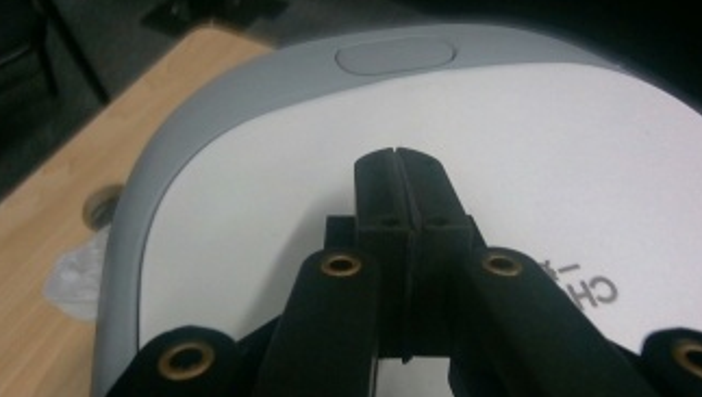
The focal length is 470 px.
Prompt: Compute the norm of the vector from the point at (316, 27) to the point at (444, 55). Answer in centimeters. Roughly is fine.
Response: About 134 cm, straight-line.

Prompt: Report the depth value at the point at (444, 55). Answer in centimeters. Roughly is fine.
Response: 16 cm.

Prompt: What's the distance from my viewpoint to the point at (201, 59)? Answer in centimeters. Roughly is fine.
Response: The camera is 51 cm from the point at (201, 59).

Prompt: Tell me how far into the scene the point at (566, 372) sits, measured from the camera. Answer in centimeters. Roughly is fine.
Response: Looks like 5 cm.

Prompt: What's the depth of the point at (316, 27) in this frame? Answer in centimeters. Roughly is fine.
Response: The depth is 141 cm.

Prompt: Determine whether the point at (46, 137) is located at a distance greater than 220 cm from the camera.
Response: no

